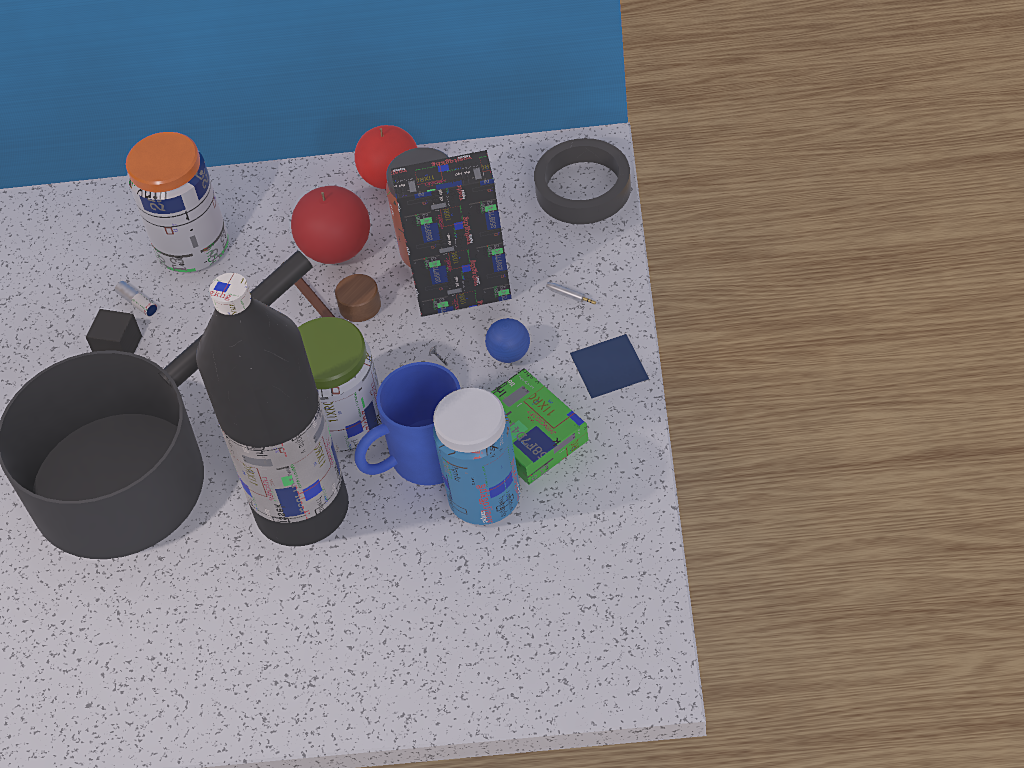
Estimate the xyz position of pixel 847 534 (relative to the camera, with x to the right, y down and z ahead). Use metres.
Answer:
(0.461, 0.207, 2.577)

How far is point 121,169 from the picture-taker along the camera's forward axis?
2404mm

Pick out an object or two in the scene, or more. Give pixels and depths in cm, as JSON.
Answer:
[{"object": "tile", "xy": [609, 366], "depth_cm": 178.3}]

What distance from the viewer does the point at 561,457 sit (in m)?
1.72

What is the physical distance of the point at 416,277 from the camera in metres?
1.80

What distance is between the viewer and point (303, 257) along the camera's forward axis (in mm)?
1741

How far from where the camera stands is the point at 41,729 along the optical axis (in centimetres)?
160.7

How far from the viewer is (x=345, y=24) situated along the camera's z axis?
2232 millimetres

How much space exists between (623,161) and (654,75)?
1286mm

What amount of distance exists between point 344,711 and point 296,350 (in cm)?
31.3

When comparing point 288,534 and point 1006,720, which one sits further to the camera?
point 1006,720

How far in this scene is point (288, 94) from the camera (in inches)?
91.18

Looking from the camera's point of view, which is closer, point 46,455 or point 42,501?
point 42,501

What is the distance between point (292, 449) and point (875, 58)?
1.84 meters

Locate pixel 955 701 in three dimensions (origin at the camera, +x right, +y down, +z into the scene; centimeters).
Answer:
(57.0, 40.8, 241.0)

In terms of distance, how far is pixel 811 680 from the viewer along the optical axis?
8.031 ft

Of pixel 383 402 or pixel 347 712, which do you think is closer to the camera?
pixel 347 712

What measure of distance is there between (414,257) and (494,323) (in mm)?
98
